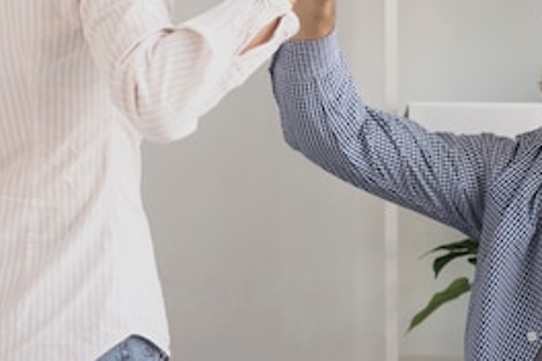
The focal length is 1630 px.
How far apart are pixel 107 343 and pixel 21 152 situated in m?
0.21

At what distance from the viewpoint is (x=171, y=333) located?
123 inches

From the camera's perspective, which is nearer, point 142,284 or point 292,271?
point 142,284

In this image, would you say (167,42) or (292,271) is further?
(292,271)

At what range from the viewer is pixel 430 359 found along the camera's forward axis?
2936 mm

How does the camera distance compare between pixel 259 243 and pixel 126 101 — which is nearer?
pixel 126 101

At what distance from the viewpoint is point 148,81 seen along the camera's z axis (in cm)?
152

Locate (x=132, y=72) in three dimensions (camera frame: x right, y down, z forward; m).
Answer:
(-0.13, -0.10, 1.52)

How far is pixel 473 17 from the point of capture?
3048 millimetres

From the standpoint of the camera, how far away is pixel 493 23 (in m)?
3.05

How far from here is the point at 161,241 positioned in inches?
123

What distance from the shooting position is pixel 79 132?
5.49ft

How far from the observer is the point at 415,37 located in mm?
3059

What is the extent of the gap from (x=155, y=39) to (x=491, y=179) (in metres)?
0.98

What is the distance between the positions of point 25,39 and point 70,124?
10cm

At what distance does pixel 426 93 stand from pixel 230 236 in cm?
46

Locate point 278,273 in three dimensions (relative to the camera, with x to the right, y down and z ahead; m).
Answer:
(0.01, 0.18, 3.11)

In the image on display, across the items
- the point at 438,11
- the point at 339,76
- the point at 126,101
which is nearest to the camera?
the point at 126,101

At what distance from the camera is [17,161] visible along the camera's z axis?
5.47 ft

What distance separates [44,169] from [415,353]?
1518mm

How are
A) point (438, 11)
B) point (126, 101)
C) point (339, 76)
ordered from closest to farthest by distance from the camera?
point (126, 101)
point (339, 76)
point (438, 11)

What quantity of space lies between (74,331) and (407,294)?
1.46 metres

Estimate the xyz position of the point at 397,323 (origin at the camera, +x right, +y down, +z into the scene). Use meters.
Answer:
(0.21, 0.24, 2.72)
